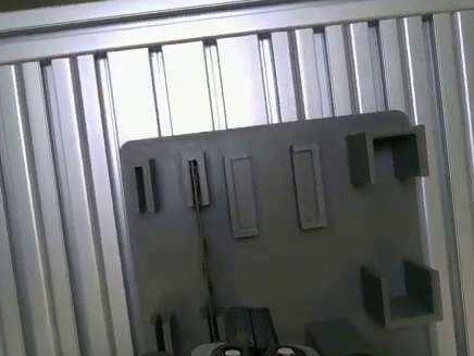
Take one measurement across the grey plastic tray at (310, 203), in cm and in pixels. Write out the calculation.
Actual size ≈ 21.0 cm
Edge pixels: (129, 268), (420, 240)
Size in the image = √((420 − 129)² + (268 − 240)²) = 292 px
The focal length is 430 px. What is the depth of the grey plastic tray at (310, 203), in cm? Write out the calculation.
Distance from the camera = focal length × actual size ÷ size in the image = 430 × 21.0 ÷ 292 = 30.9 cm
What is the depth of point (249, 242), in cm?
30.4
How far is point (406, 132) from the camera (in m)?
0.27
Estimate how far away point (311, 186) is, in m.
0.30
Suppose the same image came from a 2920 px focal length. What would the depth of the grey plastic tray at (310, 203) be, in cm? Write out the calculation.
Distance from the camera = focal length × actual size ÷ size in the image = 2920 × 21.0 ÷ 292 = 210.0 cm
